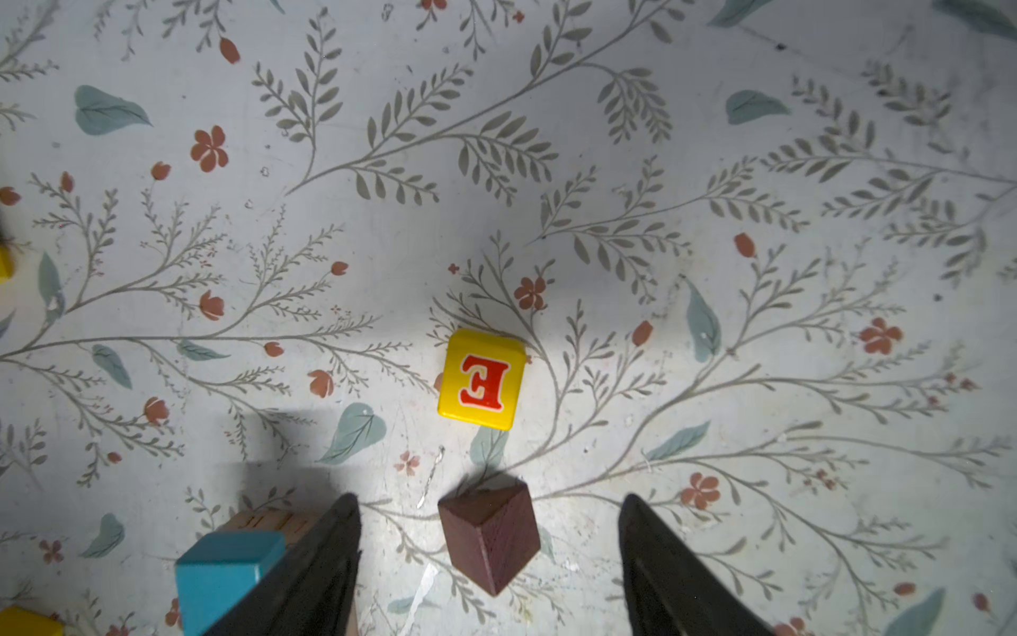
**Which of the yellow cube located at <485, 361> or the dark brown wooden block located at <489, 524> leaves more empty space between itself and the bottom of the image?**
the yellow cube

**If the photo were flipped upside down, which of the dark brown wooden block located at <489, 524> or the yellow cube located at <485, 361> would end up nearer the bottom edge?**
the yellow cube

